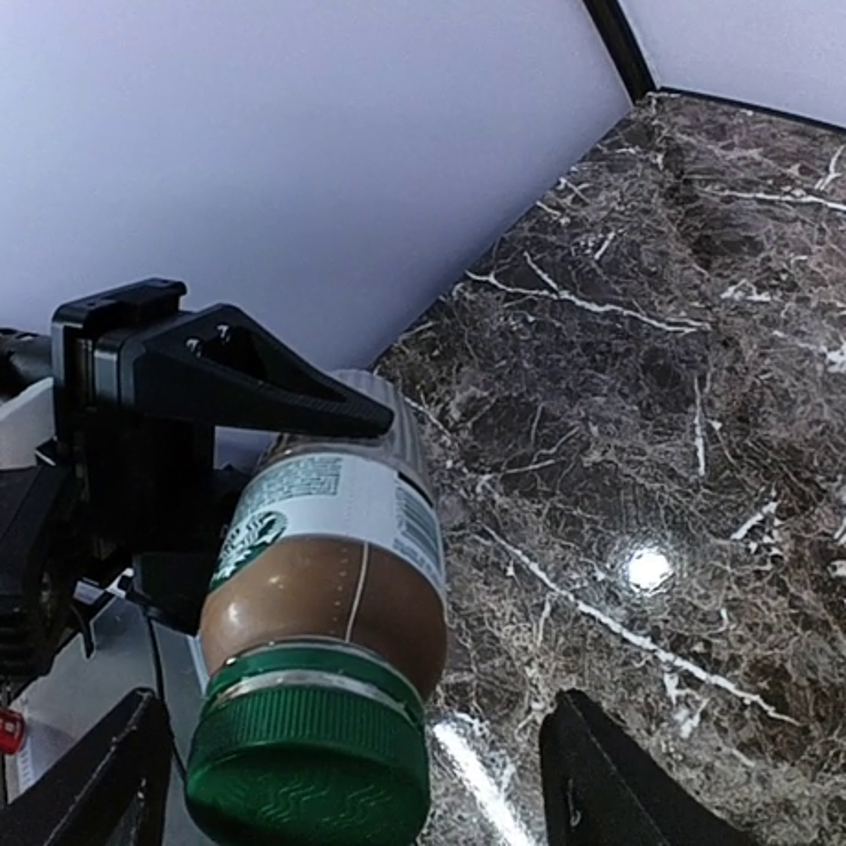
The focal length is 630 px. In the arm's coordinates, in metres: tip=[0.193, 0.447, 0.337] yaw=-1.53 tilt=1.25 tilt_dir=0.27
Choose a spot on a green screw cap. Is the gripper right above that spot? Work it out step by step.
Green screw cap: at (311, 754)
Going straight down, the gripper lands at: (358, 725)
Gap right in the picture ≈ 0.001 m
Gap up in the picture ≈ -0.006 m
Picture right, in the arm's axes = (cos(yaw), sin(yaw)) = (cos(-1.53), sin(-1.53)) = (0.041, -0.999)
Picture up, in the arm's axes = (-sin(yaw), cos(yaw)) = (0.999, 0.041)
Move = gap right × picture right + gap up × picture up = 0.001 × (0.041, -0.999) + (-0.006) × (0.999, 0.041) = (-0.006, -0.001) m
Goal = tip + move = (0.193, 0.447) + (-0.006, -0.001) = (0.187, 0.446) m
Length of the move = √((-0.006)² + (-0.001)²) = 0.006 m
Lined up (within 0.02 m)? 0.006 < 0.02, so yes
